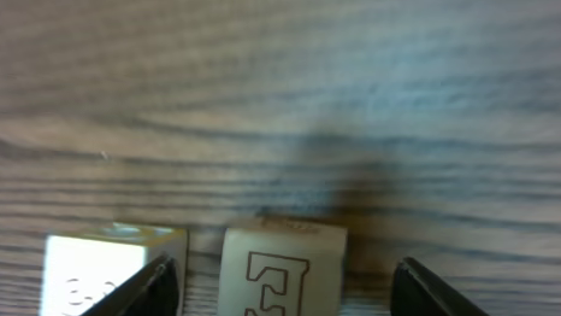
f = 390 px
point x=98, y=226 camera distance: 14.0 centimetres
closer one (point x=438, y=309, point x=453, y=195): point x=438, y=309
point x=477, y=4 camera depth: 11.9 centimetres
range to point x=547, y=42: 11.5 centimetres
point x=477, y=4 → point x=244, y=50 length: 7.6 centimetres
